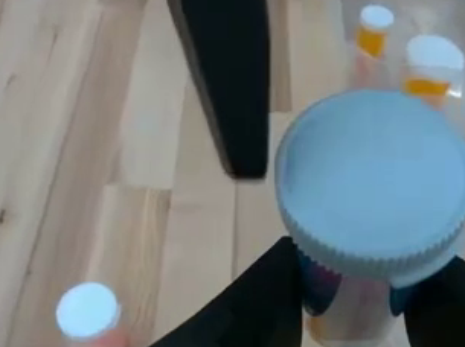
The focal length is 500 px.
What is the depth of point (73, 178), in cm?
33.7
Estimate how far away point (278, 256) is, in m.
0.092
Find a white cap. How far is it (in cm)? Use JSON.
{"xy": [375, 175], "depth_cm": 6.3}
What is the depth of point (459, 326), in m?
0.072
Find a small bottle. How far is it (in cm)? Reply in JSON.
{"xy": [436, 58], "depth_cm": 36.8}
